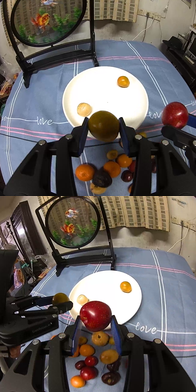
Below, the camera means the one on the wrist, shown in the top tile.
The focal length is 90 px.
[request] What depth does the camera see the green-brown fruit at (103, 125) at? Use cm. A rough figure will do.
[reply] 10
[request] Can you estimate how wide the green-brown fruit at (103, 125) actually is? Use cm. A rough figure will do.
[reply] 4
